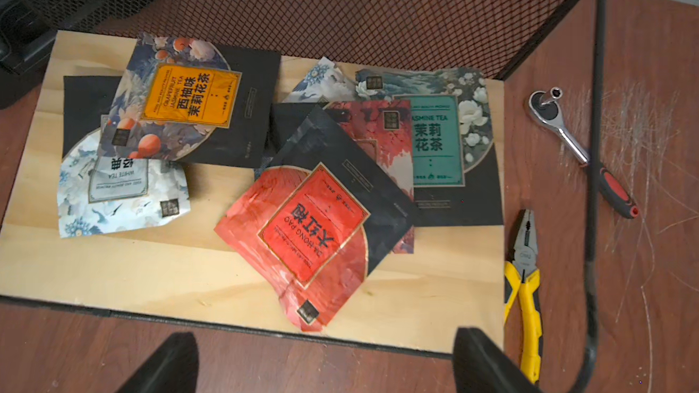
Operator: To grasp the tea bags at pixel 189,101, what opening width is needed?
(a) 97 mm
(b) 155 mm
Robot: a
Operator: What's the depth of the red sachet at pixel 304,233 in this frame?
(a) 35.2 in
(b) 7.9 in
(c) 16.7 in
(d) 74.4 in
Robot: b
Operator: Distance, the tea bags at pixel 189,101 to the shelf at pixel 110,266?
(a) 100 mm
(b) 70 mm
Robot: a
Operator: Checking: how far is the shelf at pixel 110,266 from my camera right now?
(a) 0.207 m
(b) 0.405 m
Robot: a
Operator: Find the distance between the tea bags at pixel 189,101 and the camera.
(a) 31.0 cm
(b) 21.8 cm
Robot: b
